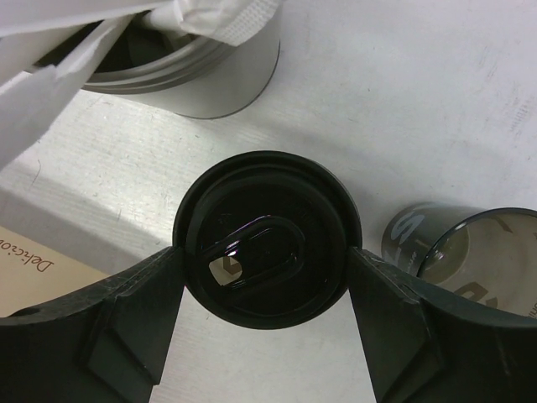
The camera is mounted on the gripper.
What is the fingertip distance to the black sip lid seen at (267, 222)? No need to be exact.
Approximately 1 cm.
